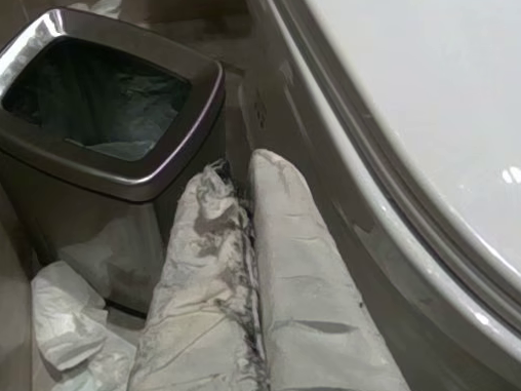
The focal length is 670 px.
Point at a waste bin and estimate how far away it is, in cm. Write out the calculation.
Pixel: (96, 98)
Opposite edges: (35, 249), (142, 29)
Size in the image = sqrt((142 - 35)**2 + (249 - 29)**2) = 245 px
Real size ~ 29.5 cm
Depth = focal length * real size / size in the image = 670 * 29.5 / 245 = 80.7 cm
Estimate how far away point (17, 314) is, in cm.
79.8
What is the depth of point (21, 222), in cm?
80.3
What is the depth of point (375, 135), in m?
0.422
